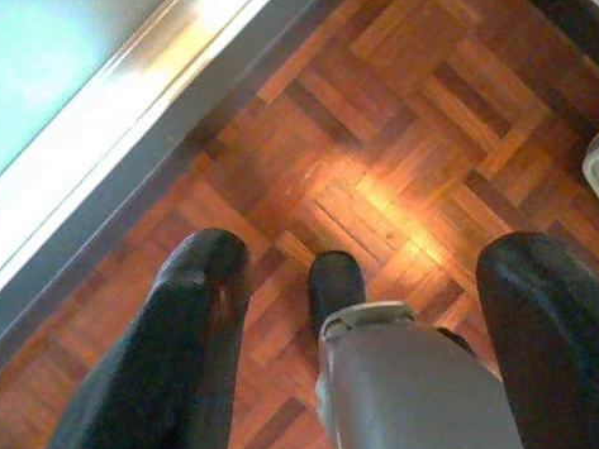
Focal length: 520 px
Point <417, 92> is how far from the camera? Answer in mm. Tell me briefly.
Depth: 640 mm.
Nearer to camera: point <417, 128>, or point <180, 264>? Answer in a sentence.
Point <180, 264> is nearer the lens.
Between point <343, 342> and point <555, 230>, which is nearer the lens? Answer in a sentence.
Point <343, 342> is closer.
